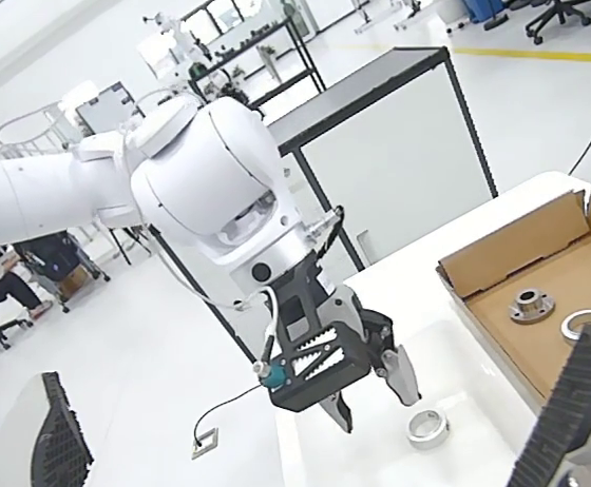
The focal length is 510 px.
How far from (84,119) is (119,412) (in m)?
4.185

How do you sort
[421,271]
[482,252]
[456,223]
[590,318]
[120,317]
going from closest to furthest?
[590,318]
[482,252]
[421,271]
[456,223]
[120,317]

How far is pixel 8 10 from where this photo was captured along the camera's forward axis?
638.4 centimetres

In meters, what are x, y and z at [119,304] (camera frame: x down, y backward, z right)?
(0.565, -4.630, -1.621)

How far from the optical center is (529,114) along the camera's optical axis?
3.124 meters

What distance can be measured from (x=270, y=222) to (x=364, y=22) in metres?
6.369

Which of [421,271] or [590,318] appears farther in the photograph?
[421,271]

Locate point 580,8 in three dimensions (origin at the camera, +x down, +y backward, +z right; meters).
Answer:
(-1.973, -4.451, 2.370)

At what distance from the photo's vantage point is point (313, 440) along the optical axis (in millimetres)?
619

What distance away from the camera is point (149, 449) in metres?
2.330

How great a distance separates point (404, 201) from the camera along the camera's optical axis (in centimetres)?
119.1

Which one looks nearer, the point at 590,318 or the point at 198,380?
the point at 590,318

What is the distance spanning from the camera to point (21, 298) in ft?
17.714

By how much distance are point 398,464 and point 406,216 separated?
0.763 meters

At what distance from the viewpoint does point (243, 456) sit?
74.42 inches

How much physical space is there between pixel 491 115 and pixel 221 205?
3.414 m

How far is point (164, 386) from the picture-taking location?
281.0cm

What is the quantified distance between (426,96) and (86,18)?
20.826ft

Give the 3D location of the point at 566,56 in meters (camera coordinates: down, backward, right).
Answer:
(-1.268, -3.566, 1.809)

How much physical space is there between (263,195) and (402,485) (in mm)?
325

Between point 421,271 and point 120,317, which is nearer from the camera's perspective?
point 421,271

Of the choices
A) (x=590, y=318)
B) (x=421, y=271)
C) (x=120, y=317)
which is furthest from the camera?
(x=120, y=317)

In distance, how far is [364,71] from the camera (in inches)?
52.07
